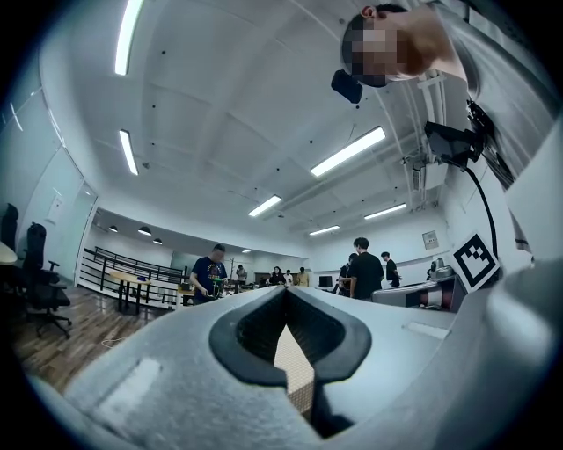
Q: I need to know which is nearer the camera, pixel x=311, y=265 or pixel x=390, y=168.
A: pixel x=390, y=168
Q: Find how much deeper pixel x=258, y=235 is than pixel x=303, y=170 in this image. Answer in centimetres.
A: 181
Q: How far away does pixel x=179, y=142 sit from the point where this was shot in centimetres?
A: 235
